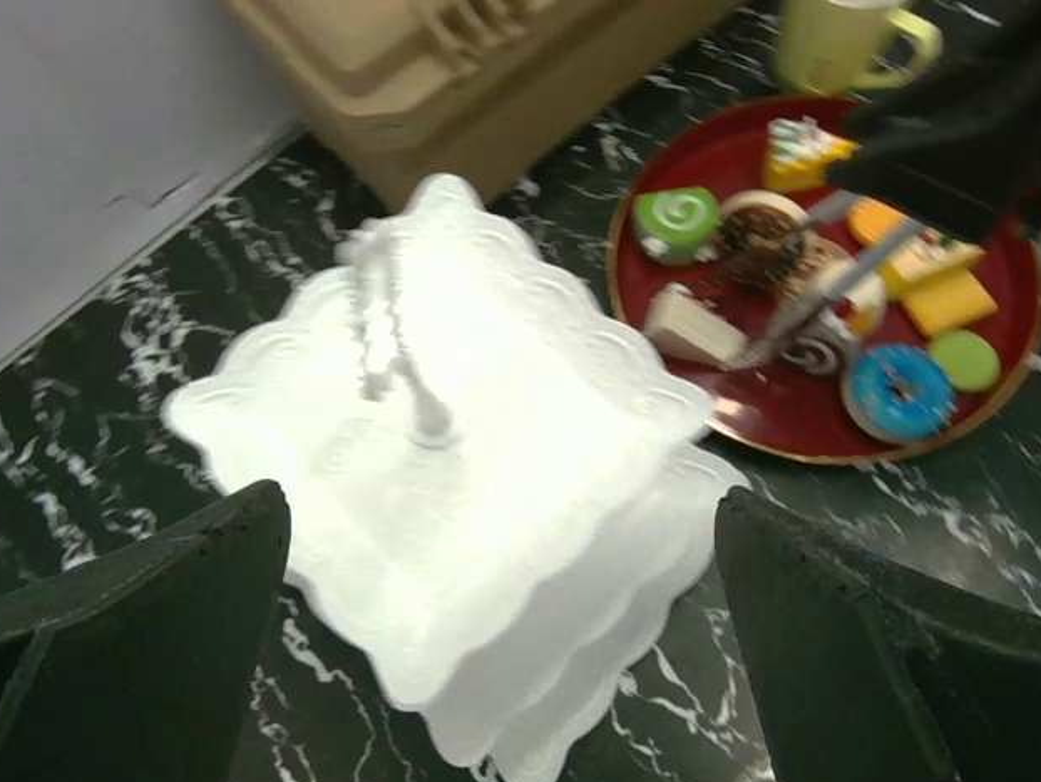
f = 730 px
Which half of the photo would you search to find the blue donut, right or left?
right

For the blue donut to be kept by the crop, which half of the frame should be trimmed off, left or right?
left

